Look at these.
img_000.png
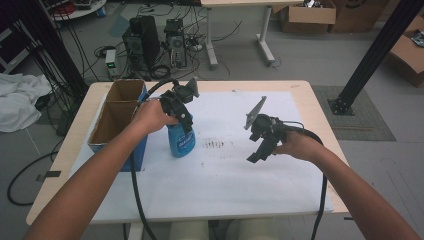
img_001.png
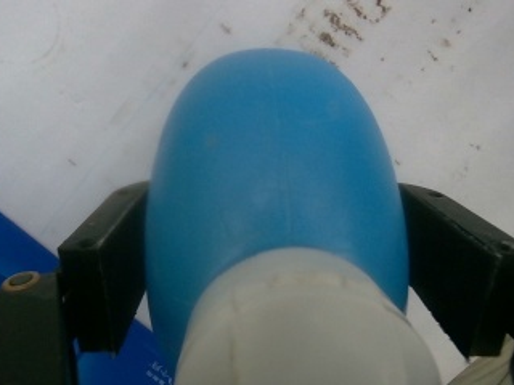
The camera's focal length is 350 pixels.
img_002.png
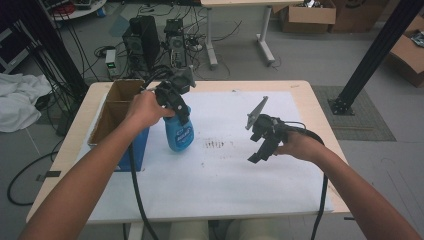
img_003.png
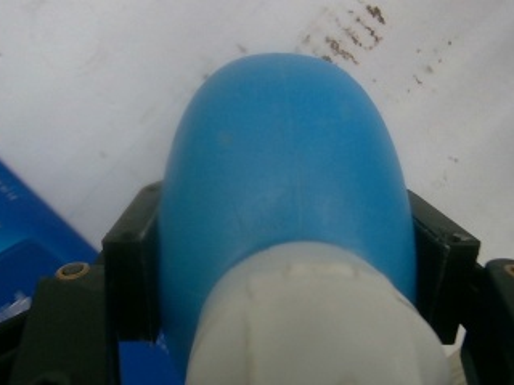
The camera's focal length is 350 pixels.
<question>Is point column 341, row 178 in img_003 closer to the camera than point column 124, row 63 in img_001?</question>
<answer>yes</answer>
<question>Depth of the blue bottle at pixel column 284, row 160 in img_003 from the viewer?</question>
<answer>~75 mm</answer>
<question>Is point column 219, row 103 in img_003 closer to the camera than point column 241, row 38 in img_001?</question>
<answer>yes</answer>
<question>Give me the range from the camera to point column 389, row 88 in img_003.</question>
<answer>~253 mm</answer>
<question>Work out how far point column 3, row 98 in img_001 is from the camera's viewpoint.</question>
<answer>~205 mm</answer>
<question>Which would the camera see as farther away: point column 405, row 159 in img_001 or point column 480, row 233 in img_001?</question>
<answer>point column 405, row 159 in img_001</answer>
